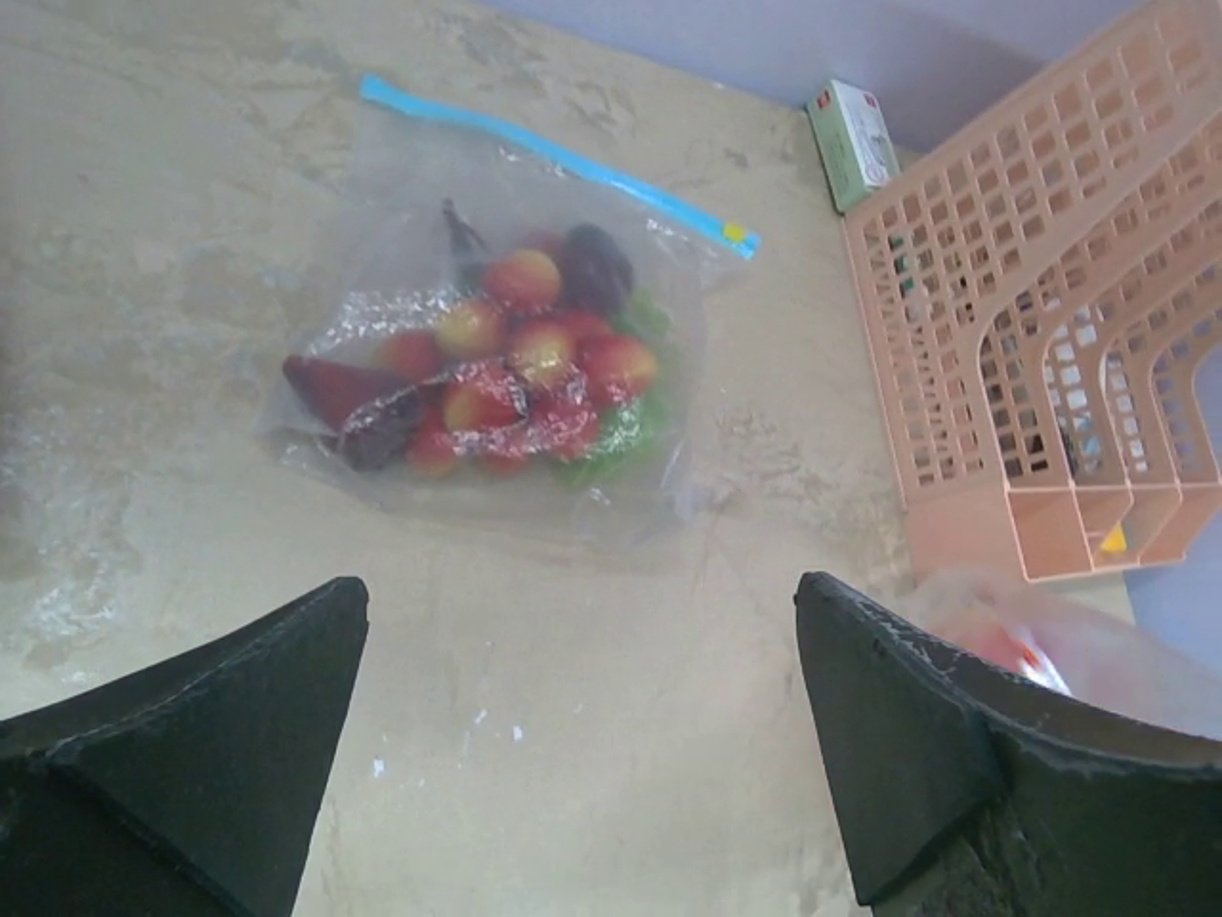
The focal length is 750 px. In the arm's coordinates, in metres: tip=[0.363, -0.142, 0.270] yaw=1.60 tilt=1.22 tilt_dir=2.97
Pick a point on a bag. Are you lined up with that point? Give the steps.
Bag: pixel (499, 373)
Spot straight below the gripper: (347, 671)
Gap right in the picture ≈ 0.041 m
Gap up in the picture ≈ 0.133 m
Picture right, in the arm's axes = (cos(yaw), sin(yaw)) = (cos(1.60), sin(1.60)) = (-0.029, 1.000)
Picture up, in the arm's axes = (-sin(yaw), cos(yaw)) = (-1.000, -0.029)
Move = gap right × picture right + gap up × picture up = 0.041 × (-0.029, 1.000) + 0.133 × (-1.000, -0.029) = (-0.134, 0.037) m
Goal = tip + move = (0.363, -0.142) + (-0.134, 0.037) = (0.229, -0.105) m
Distance to move = √((-0.134)² + 0.037²) = 0.139 m
Lined up (within 0.02 m)? 0.139 ≥ 0.02, so no
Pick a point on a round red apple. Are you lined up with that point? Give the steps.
Round red apple: pixel (617, 363)
Spot straight below the gripper: (347, 671)
Gap right in the picture ≈ 0.093 m
Gap up in the picture ≈ 0.141 m
Picture right, in the arm's axes = (cos(yaw), sin(yaw)) = (cos(1.60), sin(1.60)) = (-0.029, 1.000)
Picture up, in the arm's axes = (-sin(yaw), cos(yaw)) = (-1.000, -0.029)
Move = gap right × picture right + gap up × picture up = 0.093 × (-0.029, 1.000) + 0.141 × (-1.000, -0.029) = (-0.144, 0.089) m
Goal = tip + move = (0.363, -0.142) + (-0.144, 0.089) = (0.219, -0.053) m
Distance to move = √((-0.144)² + 0.089²) = 0.169 m
Lined up (within 0.02 m)? 0.169 ≥ 0.02, so no
